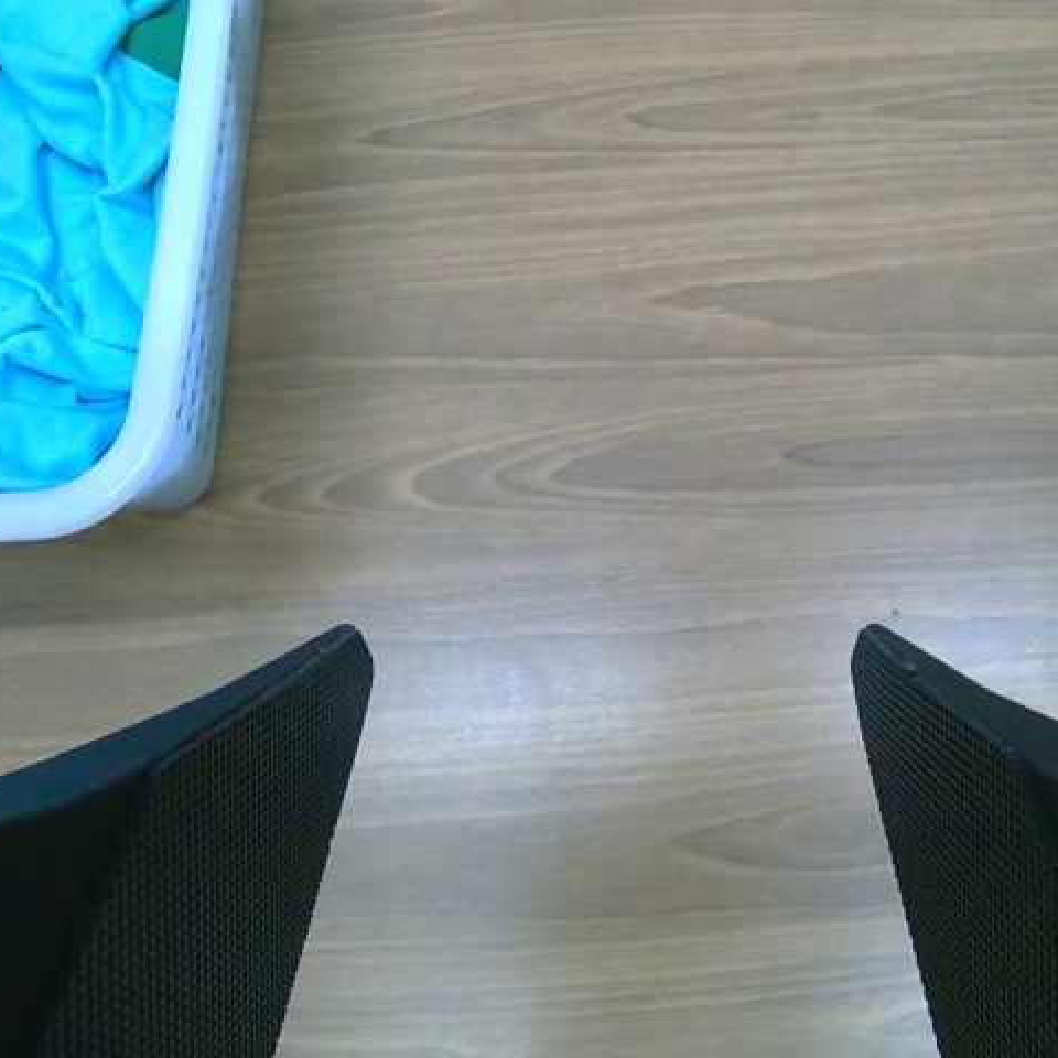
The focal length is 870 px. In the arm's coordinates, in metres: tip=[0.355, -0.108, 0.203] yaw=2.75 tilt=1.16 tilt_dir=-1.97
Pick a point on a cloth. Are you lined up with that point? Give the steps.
Cloth: pixel (51, 126)
Where the gripper would land if lowered straight down: (619, 724)
Gap right in the picture ~ -0.226 m
Gap up in the picture ~ 0.229 m
Picture right, in the arm's axes = (cos(yaw), sin(yaw)) = (cos(2.75), sin(2.75)) = (-0.924, 0.382)
Picture up, in the arm's axes = (-sin(yaw), cos(yaw)) = (-0.382, -0.924)
Move = gap right * picture right + gap up * picture up = -0.226 * (-0.924, 0.382) + 0.229 * (-0.382, -0.924) = (0.121, -0.298) m
New position = tip + move = (0.355, -0.108) + (0.121, -0.298) = (0.476, -0.406) m
Distance to move = sqrt(0.121**2 + (-0.298)**2) = 0.322 m
Lined up (within 0.02 m)? 0.322 >= 0.02, so no
